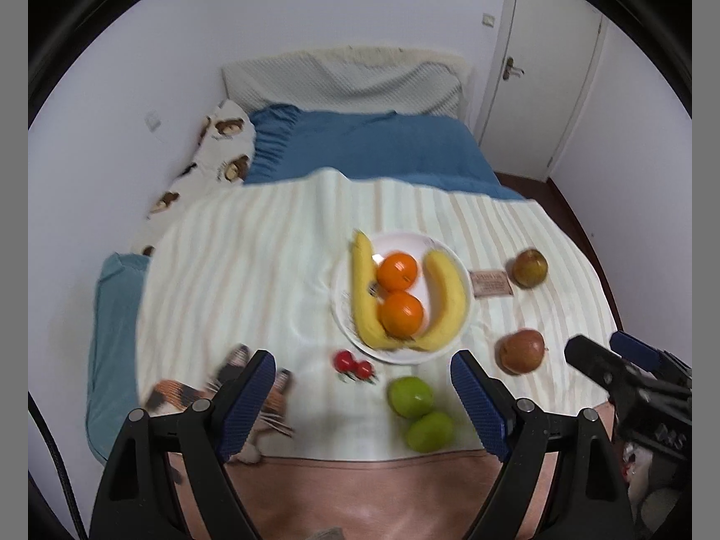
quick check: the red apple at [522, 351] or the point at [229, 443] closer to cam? point at [229, 443]
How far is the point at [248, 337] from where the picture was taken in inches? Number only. 11.0
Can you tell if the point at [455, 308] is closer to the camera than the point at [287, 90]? Yes.
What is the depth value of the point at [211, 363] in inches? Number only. 10.0
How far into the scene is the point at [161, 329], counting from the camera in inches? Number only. 10.7
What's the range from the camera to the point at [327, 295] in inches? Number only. 12.8
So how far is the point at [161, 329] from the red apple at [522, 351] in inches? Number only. 18.7
